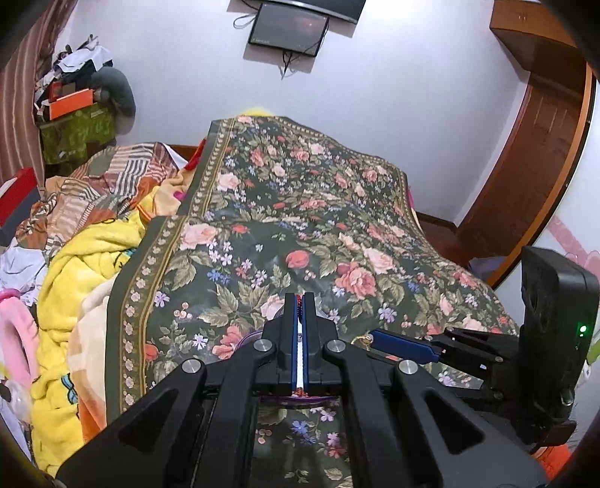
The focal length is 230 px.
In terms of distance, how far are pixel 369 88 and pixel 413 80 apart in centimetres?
34.1

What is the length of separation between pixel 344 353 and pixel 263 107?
1.440 meters

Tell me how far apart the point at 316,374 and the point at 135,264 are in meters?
0.248

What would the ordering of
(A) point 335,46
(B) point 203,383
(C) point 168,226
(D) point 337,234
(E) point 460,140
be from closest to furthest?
(B) point 203,383, (C) point 168,226, (D) point 337,234, (A) point 335,46, (E) point 460,140

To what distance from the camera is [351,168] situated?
70.7cm

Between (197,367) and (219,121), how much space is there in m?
0.630

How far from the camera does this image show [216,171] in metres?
0.475

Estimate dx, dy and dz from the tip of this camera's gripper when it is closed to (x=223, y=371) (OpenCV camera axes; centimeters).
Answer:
(-2.6, 1.0, -6.3)

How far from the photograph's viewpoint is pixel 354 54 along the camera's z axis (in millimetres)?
1017

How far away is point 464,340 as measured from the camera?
0.441 ft

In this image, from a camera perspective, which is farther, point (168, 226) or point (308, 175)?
point (308, 175)

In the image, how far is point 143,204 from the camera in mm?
435

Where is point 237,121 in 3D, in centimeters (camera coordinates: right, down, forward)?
(-17.9, -33.7, 56.8)

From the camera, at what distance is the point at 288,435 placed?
0.452ft

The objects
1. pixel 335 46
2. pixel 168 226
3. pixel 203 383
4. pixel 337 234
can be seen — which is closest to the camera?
pixel 203 383

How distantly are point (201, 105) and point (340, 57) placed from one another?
2.897 ft

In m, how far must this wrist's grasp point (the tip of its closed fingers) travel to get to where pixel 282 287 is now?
0.125

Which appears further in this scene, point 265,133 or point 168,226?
point 265,133

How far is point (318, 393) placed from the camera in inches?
2.64

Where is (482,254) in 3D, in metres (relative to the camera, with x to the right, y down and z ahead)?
(1.588, 0.108, 1.553)

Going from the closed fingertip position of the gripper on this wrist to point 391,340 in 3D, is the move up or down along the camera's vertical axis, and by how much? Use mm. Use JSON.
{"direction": "down", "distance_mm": 38}

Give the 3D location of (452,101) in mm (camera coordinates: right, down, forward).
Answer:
(1141, -1055, 1210)

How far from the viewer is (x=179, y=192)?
0.462 metres

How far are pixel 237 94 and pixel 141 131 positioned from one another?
695 millimetres

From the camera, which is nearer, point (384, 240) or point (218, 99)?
point (384, 240)

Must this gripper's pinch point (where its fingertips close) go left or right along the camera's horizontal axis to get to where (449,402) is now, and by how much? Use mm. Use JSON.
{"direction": "right", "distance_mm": 44}

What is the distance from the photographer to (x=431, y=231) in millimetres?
1896
